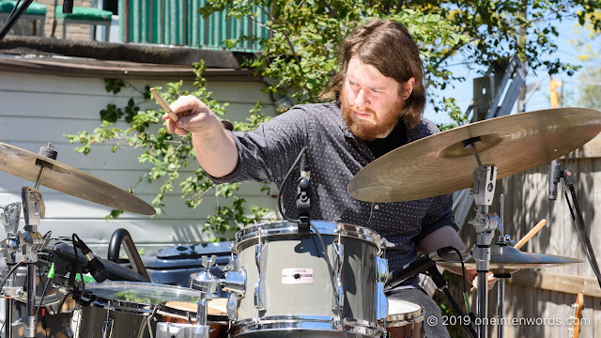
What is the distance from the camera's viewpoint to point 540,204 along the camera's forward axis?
516 cm

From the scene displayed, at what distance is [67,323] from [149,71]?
2755mm

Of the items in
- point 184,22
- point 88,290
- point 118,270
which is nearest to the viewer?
point 88,290

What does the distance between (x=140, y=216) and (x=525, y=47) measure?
12.5 feet

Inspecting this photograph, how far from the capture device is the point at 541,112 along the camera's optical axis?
2.09m

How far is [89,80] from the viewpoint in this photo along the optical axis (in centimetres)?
580

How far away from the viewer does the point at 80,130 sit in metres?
5.78

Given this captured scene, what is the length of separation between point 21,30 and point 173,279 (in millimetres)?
4221

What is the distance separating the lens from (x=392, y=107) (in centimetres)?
281

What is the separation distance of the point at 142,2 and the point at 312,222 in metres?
4.70

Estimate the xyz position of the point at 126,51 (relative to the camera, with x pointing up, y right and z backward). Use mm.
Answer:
(1014, -1498, -5852)

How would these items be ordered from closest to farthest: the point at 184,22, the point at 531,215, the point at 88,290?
the point at 88,290
the point at 531,215
the point at 184,22

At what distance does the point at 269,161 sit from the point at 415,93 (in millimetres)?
821

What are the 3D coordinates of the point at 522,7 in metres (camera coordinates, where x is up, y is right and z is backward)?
(1.41, 1.95, -5.96)

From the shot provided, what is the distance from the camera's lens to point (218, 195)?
5957mm

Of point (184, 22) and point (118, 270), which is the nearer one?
point (118, 270)

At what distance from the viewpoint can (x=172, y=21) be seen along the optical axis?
623cm

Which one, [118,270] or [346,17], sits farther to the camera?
[346,17]

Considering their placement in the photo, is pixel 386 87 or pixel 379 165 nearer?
pixel 379 165

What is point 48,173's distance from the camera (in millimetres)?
2924

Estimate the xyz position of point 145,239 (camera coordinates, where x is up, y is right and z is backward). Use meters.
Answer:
(-0.61, -1.34, -5.87)

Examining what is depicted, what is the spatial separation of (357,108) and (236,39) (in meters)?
3.14

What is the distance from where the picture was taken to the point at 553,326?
4.91m
